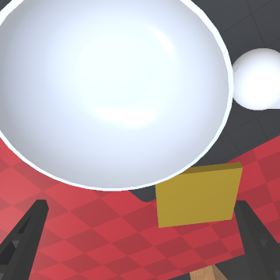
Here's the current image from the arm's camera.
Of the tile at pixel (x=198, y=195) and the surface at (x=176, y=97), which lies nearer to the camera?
The surface at (x=176, y=97).
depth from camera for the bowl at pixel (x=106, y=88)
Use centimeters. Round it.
Around 22 cm.
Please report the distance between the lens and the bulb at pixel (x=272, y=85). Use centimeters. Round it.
Around 18 cm.
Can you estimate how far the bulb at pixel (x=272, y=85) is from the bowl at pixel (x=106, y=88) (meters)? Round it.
Around 0.12 m.
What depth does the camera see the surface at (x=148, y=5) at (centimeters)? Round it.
Around 16 cm.
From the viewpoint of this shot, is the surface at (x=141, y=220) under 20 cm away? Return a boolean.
False
